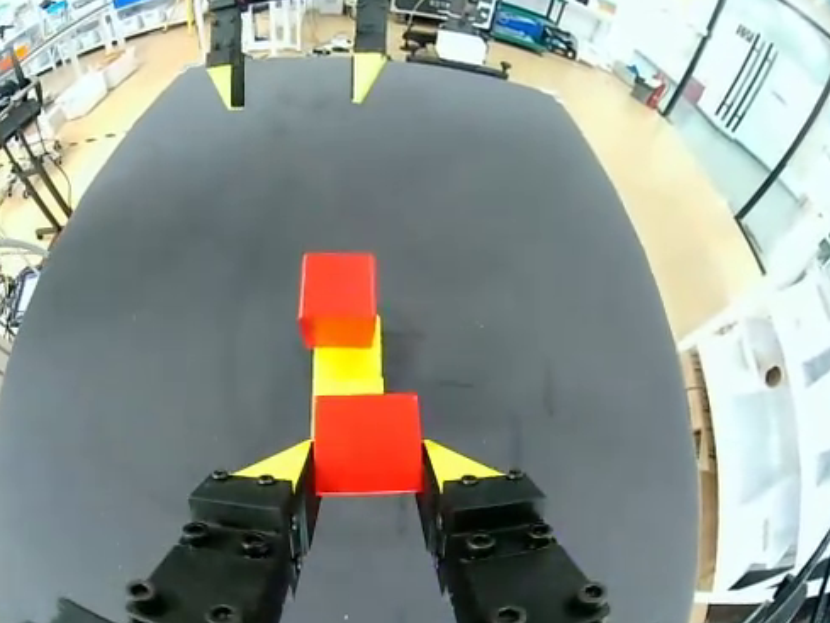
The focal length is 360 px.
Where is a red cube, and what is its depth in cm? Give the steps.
Pixel: (338, 297)
Opposite edges: (337, 253), (337, 345)
Size in the image = 345 - 253 = 92 px
True size: about 3.8 cm
Depth = focal length * true size / size in the image = 360 * 3.8 / 92 = 14.9 cm
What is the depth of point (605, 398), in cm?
25.1
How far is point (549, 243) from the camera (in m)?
0.32
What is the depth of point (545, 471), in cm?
22.1
